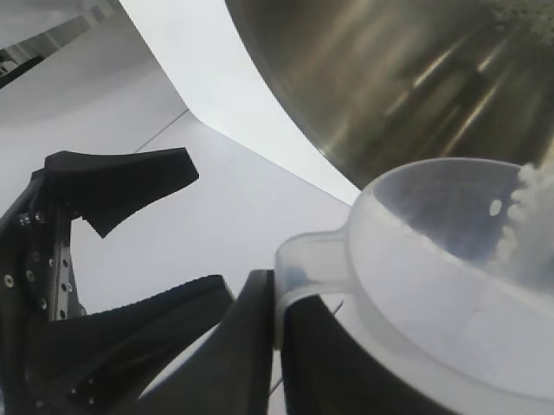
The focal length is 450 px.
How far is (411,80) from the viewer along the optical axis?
229mm

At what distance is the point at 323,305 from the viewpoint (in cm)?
9.6

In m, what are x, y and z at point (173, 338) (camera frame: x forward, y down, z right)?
(0.173, 0.055, -0.044)

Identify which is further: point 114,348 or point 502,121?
point 502,121

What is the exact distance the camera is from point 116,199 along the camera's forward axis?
0.786 feet

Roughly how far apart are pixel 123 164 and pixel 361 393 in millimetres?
196

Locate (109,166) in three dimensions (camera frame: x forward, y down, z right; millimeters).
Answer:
(227, -16, -91)

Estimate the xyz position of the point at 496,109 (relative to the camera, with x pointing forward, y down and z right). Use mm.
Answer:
(225, -45, 107)

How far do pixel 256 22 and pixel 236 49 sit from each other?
9.78 inches

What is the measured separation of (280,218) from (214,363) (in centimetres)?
46.5

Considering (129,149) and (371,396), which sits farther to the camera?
(129,149)

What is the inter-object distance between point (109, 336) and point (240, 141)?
1.583ft

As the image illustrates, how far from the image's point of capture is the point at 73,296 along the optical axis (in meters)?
0.21

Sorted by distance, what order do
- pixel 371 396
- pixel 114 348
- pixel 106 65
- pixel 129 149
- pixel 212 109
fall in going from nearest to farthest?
pixel 371 396 → pixel 114 348 → pixel 212 109 → pixel 129 149 → pixel 106 65

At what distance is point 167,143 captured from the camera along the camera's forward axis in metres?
0.69

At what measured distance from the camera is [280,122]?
1.569ft

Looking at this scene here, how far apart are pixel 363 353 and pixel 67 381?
0.12 m

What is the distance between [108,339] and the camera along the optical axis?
155mm

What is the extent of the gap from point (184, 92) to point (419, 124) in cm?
46.3

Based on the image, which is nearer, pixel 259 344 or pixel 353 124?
pixel 259 344

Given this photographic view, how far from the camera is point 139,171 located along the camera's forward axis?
0.768 ft

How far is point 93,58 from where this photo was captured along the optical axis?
963 mm

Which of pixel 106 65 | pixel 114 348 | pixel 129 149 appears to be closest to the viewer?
pixel 114 348
